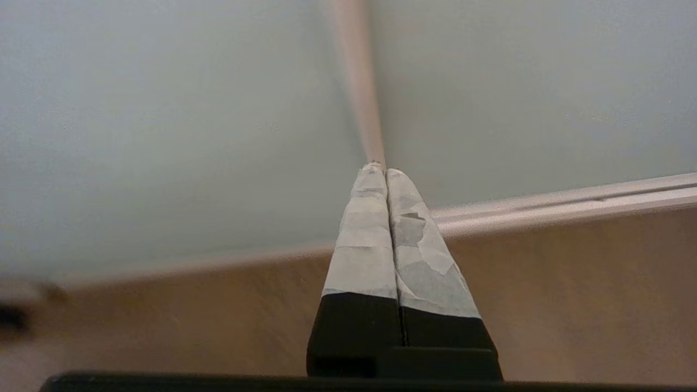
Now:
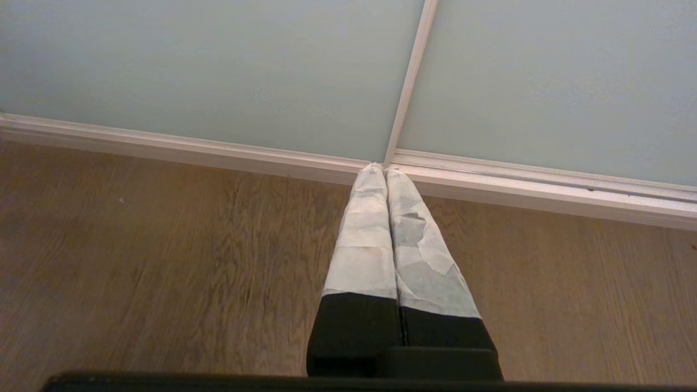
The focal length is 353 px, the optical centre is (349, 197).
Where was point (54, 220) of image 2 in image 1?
[129, 353]
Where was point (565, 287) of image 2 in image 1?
[591, 299]
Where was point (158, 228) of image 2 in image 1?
[213, 338]
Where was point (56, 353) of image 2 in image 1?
out of view
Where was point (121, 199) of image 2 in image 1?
[174, 319]
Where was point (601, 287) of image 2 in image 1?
[628, 290]
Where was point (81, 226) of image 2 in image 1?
[151, 352]
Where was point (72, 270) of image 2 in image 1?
out of view
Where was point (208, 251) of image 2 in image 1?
[260, 348]
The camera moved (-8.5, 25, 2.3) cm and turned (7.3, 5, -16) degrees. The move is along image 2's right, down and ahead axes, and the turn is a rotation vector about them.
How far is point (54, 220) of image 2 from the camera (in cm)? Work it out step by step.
Same point in image 1: (129, 353)
Lens distortion: small
Without the rotation = (129, 353) rotated by (-7.3, -5, 16) degrees = (22, 341)
Disparity in y = 341 − 220 = 121 px
Pixels from centre = 341 − 197 = 144 px
Depth = (focal length × move down − pixels from centre × move ahead) / disparity = (353 × 25 − 144 × 2.3) / 121 = (8825 − 331.2) / 121 = 8493.8 / 121 = 70.2 cm
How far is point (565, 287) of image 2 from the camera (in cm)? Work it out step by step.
Same point in image 1: (591, 299)
Lens distortion: small
Without the rotation = (591, 299) rotated by (-7.3, -5, 16) degrees = (518, 403)
Disparity in y = 403 − 287 = 116 px
Pixels from centre = 403 − 197 = 206 px
Depth = (focal length × move down − pixels from centre × move ahead) / disparity = (353 × 25 − 206 × 2.3) / 116 = (8825 − 473.8) / 116 = 8351.2 / 116 = 72.0 cm
